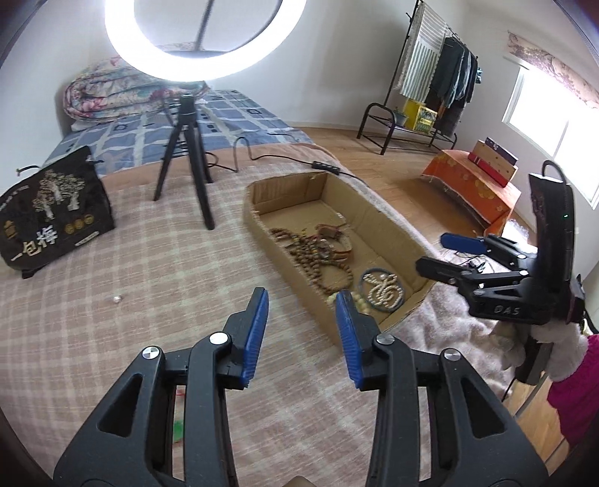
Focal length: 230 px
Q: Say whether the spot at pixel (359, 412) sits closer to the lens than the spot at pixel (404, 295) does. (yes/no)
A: yes
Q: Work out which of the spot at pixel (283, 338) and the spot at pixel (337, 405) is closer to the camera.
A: the spot at pixel (337, 405)
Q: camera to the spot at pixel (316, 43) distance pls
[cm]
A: 130.1 cm
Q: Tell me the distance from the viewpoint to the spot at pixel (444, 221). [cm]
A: 118.5 cm
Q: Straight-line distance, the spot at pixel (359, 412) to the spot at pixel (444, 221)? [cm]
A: 130.8 cm
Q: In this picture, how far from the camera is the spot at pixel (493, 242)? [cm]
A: 18.3 cm
